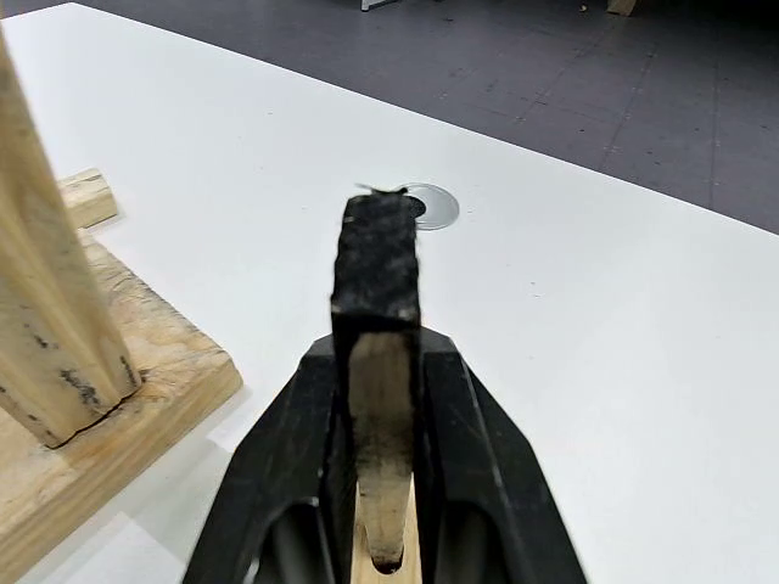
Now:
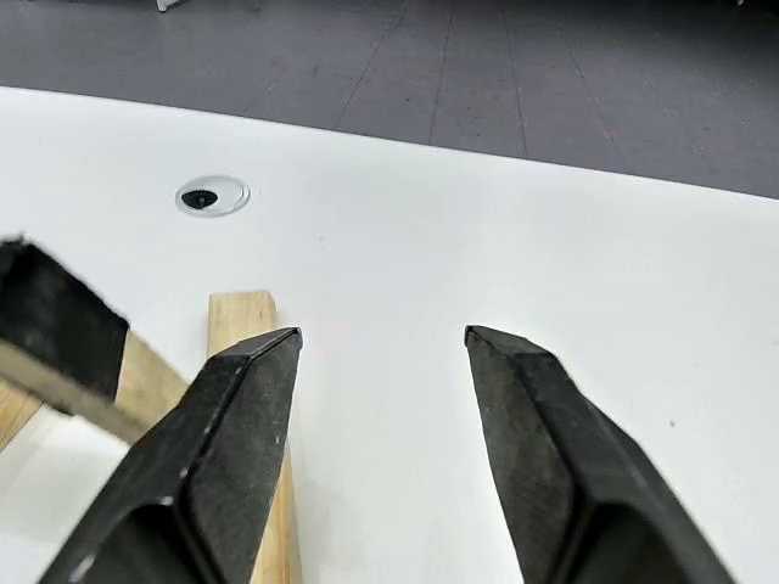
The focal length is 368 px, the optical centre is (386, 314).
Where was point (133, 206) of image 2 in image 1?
[338, 195]
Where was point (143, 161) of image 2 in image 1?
[353, 150]
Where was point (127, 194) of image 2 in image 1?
[334, 181]
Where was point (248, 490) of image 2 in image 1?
on the gripper
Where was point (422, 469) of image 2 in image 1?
out of view
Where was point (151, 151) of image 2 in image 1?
[363, 141]
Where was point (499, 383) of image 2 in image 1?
on the gripper
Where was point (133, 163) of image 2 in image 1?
[344, 150]
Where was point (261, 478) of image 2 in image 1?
on the gripper
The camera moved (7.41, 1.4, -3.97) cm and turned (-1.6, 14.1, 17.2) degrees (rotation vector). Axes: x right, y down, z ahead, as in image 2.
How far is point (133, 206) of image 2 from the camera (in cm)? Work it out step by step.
Match in image 1: (338, 195)
Lens distortion: small
Corrected for the turn = (338, 195) rotated by (1.6, -14.1, -17.2) degrees = (202, 209)
Disparity in x = 202 − 133 = 69 px
Pixels from centre = 202 − 386 = -184 px
Depth = (focal length × move right − pixels from centre × move ahead) / disparity = (368 × 7.41 − (-184) × (-3.97)) / 69 = (2726.88 − 730.48) / 69 = 1996.4 / 69 = 28.9 cm
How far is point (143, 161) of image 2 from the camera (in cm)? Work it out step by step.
Match in image 1: (353, 150)
Lens distortion: small
Corrected for the turn = (353, 150) rotated by (1.6, -14.1, -17.2) degrees = (204, 158)
Disparity in x = 204 − 143 = 61 px
Pixels from centre = 204 − 386 = -182 px
Depth = (focal length × move right − pixels from centre × move ahead) / disparity = (368 × 7.41 − (-182) × (-3.97)) / 61 = (2726.88 − 722.54) / 61 = 2004.34 / 61 = 32.9 cm
